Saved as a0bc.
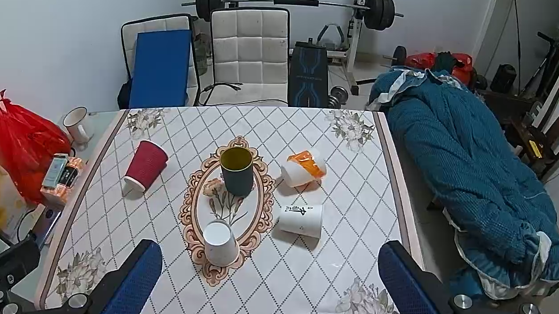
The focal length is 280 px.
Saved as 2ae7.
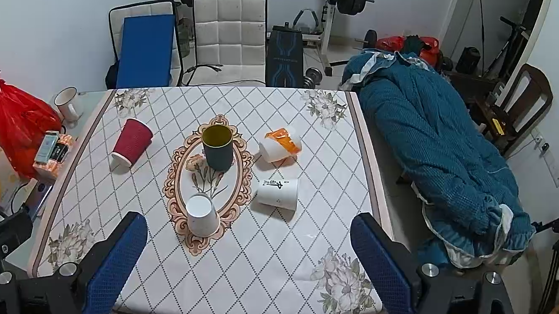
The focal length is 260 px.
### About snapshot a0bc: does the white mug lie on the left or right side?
left

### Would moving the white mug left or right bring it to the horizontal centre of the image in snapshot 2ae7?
right

